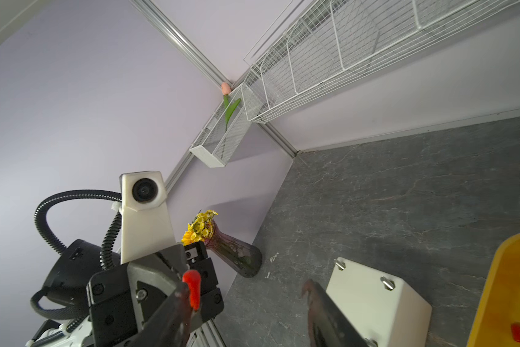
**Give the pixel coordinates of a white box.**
[373, 305]

